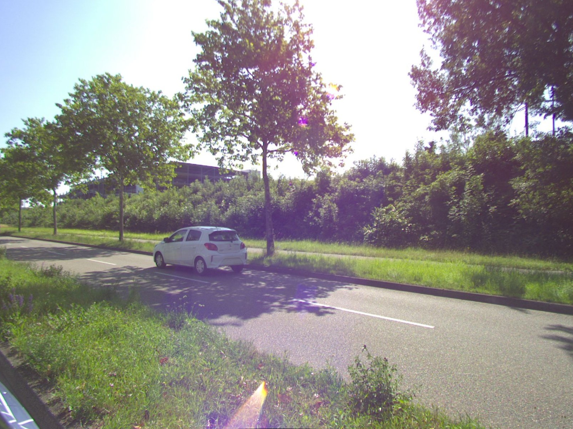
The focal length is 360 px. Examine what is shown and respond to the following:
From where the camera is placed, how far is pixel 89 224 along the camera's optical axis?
57246 mm

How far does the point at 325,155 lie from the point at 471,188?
461 inches

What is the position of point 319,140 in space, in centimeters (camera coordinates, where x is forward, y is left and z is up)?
(1289, -118, 259)

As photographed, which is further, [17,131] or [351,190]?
[17,131]

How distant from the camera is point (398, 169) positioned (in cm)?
3083

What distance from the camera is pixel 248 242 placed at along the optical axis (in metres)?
10.1

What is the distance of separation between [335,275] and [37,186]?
124 feet

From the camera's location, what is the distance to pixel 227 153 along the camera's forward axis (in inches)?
667

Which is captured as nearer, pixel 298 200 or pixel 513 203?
pixel 513 203

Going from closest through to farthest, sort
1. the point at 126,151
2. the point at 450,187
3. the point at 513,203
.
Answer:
the point at 513,203, the point at 126,151, the point at 450,187

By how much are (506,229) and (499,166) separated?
479cm

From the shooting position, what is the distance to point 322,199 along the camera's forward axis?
30088 mm

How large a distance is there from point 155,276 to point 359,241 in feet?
51.6

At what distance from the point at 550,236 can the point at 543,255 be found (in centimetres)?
156

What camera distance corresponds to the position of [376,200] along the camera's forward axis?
88.2 ft

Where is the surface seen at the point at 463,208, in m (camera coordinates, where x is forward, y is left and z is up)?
(22.55, -11.10, 0.34)

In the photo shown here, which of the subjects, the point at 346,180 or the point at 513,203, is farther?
the point at 346,180

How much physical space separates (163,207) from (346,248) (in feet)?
106

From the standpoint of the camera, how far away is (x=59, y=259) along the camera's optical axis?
15926 millimetres

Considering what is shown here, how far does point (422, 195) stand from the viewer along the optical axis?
24327mm

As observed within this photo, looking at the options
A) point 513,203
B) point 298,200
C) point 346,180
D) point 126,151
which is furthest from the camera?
point 298,200

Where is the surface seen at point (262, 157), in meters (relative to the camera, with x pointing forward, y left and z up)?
(18.19, 1.22, 2.81)

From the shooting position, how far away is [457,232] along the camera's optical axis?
2137 centimetres
